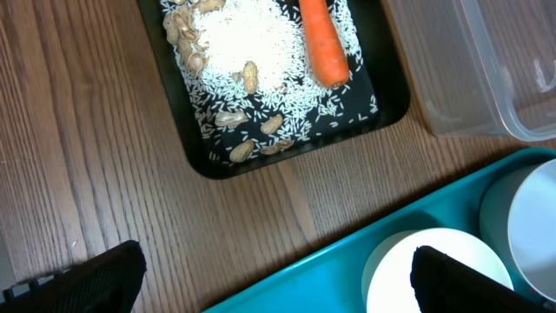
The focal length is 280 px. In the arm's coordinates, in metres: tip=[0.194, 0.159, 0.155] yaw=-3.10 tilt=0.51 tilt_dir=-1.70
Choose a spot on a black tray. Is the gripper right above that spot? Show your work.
Black tray: pixel (383, 64)
Going straight down, the gripper lands at: (261, 202)
Offset right in the picture ≈ 0.105 m
Offset up in the picture ≈ 0.123 m
Picture right, in the arm's axes = (cos(yaw), sin(yaw)) = (cos(-3.10), sin(-3.10)) = (-0.999, -0.042)
Picture up, in the arm's axes = (-sin(yaw), cos(yaw)) = (0.042, -0.999)
Move = offset right × picture right + offset up × picture up = 0.105 × (-0.999, -0.042) + 0.123 × (0.042, -0.999) = (-0.100, -0.127) m
Goal = tip + move = (0.194, 0.159) + (-0.100, -0.127) = (0.094, 0.032) m
Distance to move = √((-0.100)² + (-0.127)²) = 0.162 m
Lined up (within 0.02 m)? 0.162 ≥ 0.02, so no
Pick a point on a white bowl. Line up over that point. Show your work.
White bowl: pixel (387, 289)
Going straight down, the gripper lands at: (261, 202)
Offset right in the picture ≈ 0.096 m
Offset up in the picture ≈ -0.062 m
Picture right, in the arm's axes = (cos(yaw), sin(yaw)) = (cos(-3.10), sin(-3.10)) = (-0.999, -0.042)
Picture up, in the arm's axes = (-sin(yaw), cos(yaw)) = (0.042, -0.999)
Move = offset right × picture right + offset up × picture up = 0.096 × (-0.999, -0.042) + (-0.062) × (0.042, -0.999) = (-0.099, 0.058) m
Goal = tip + move = (0.194, 0.159) + (-0.099, 0.058) = (0.095, 0.217) m
Distance to move = √((-0.099)² + 0.058²) = 0.115 m
Lined up before moving (within 0.02 m)? 0.115 ≥ 0.02, so no
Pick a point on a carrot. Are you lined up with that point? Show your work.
Carrot: pixel (327, 56)
Going straight down, the gripper lands at: (261, 202)
Offset right in the picture ≈ 0.052 m
Offset up in the picture ≈ 0.124 m
Picture right, in the arm's axes = (cos(yaw), sin(yaw)) = (cos(-3.10), sin(-3.10)) = (-0.999, -0.042)
Picture up, in the arm's axes = (-sin(yaw), cos(yaw)) = (0.042, -0.999)
Move = offset right × picture right + offset up × picture up = 0.052 × (-0.999, -0.042) + 0.124 × (0.042, -0.999) = (-0.047, -0.126) m
Goal = tip + move = (0.194, 0.159) + (-0.047, -0.126) = (0.147, 0.033) m
Distance to move = √((-0.047)² + (-0.126)²) = 0.134 m
Lined up (within 0.02 m)? 0.134 ≥ 0.02, so no
